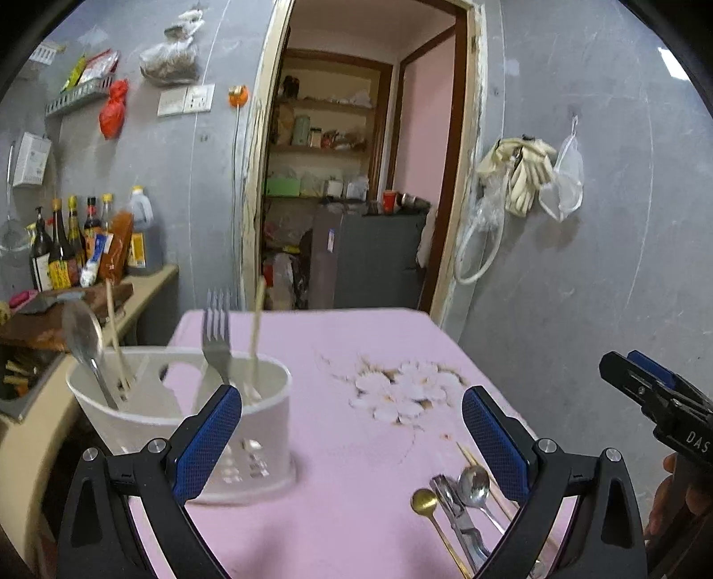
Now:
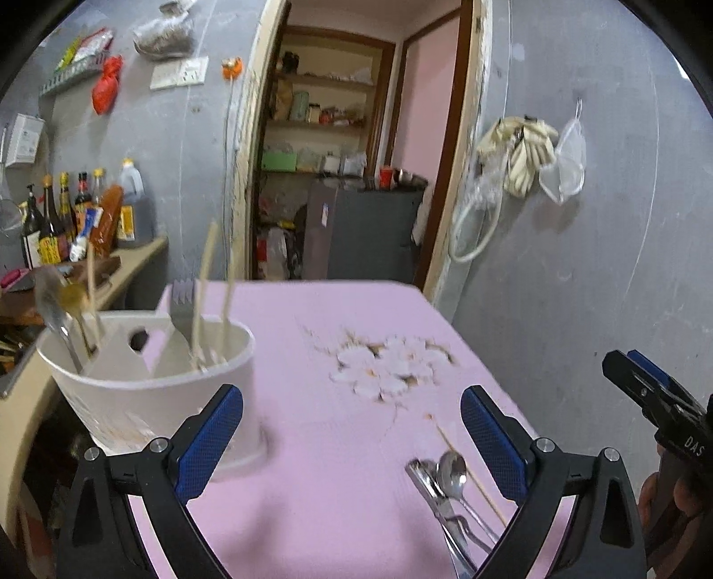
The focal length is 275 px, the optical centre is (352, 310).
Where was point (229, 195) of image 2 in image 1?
[238, 224]
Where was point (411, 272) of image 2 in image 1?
[417, 295]
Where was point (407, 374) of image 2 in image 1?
[422, 398]
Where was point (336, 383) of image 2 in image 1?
[356, 409]
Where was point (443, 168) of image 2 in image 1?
[445, 190]
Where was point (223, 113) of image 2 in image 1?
[231, 142]
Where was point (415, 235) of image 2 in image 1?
[420, 258]
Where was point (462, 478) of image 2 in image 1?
[481, 491]
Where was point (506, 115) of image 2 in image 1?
[504, 135]
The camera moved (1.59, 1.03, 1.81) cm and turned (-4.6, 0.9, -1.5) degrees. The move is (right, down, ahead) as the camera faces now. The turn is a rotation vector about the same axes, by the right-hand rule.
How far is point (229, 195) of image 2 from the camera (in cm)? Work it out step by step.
In image 1: (238, 224)
Lens distortion: too large to triangulate
Estimated depth ≈ 67.2 cm
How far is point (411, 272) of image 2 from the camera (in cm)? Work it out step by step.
In image 1: (417, 295)
Lens distortion: small
With the camera's turn undone = (417, 295) rotated by (4.6, -0.9, 1.5) degrees = (414, 274)
Parallax in x = 414 - 411 = 3 px, too small to triangulate
Estimated depth ≈ 142.1 cm
